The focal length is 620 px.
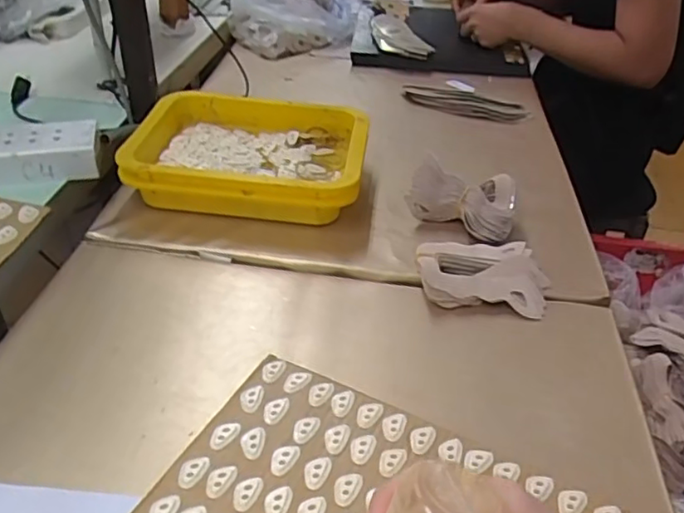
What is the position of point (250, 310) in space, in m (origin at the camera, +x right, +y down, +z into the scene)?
(-0.083, 0.048, 0.558)

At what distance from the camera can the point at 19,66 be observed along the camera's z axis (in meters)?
0.930

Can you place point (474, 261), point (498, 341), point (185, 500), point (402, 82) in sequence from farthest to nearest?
point (402, 82) > point (474, 261) > point (498, 341) > point (185, 500)

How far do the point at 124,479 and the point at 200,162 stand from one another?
38.8 cm

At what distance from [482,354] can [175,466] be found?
26.3 cm

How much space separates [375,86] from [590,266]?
1.612 ft

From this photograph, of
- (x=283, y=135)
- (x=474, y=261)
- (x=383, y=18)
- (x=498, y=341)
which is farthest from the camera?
(x=383, y=18)

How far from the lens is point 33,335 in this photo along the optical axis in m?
0.521

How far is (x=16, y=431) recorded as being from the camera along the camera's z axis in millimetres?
446

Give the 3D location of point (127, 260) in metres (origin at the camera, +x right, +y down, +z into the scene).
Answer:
(-0.210, 0.004, 0.605)

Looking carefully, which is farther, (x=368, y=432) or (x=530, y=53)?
(x=530, y=53)

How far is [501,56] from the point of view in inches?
41.77

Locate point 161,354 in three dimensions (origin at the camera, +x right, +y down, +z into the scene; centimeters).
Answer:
(-14.9, 8.1, 51.0)

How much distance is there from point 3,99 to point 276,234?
0.407 meters

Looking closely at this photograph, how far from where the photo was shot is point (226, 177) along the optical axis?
2.052ft

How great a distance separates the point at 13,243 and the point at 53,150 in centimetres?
12.2

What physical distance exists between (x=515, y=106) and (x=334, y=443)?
0.647 metres

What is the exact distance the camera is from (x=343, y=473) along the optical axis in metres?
0.425

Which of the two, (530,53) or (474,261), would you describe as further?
(530,53)

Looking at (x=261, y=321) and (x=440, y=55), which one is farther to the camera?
(x=440, y=55)

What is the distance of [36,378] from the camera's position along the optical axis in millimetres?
486

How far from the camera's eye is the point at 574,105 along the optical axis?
3.415 feet

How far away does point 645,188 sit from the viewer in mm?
1244
